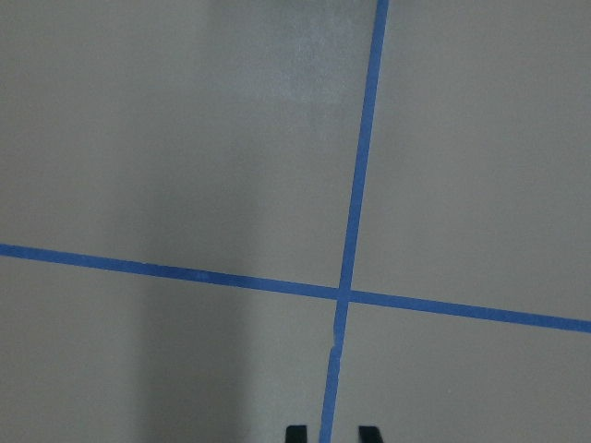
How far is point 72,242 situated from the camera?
0.357m

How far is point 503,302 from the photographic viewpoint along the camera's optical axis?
36.2 cm

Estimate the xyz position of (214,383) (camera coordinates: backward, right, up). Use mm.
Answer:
(-354, -68, -136)

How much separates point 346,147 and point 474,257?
144mm

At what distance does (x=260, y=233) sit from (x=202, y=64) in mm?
154

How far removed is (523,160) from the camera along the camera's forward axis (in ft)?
1.206

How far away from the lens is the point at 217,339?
14.00 inches

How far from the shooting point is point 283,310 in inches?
14.10

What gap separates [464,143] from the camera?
14.47 inches

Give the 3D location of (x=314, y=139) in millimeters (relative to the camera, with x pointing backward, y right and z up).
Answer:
(-365, 15, 69)

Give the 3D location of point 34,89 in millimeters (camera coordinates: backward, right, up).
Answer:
(-363, -223, 112)

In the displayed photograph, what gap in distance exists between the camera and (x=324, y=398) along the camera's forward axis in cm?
35.6

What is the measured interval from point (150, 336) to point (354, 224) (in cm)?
19.4

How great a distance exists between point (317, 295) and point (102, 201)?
0.645ft

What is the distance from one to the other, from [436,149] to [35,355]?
37.7cm

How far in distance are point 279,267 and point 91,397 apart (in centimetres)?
18.7

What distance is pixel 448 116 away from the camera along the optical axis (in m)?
0.368

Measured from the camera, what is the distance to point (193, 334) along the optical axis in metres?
0.355
